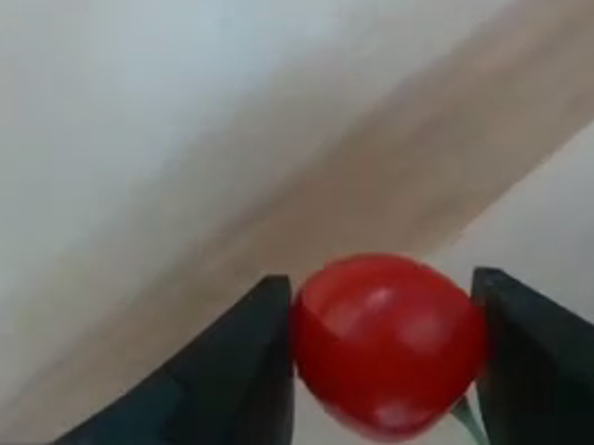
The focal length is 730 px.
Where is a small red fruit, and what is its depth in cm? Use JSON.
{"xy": [388, 342], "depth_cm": 8.9}
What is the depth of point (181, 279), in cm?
13.0
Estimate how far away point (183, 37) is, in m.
0.127
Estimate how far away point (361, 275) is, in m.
0.093
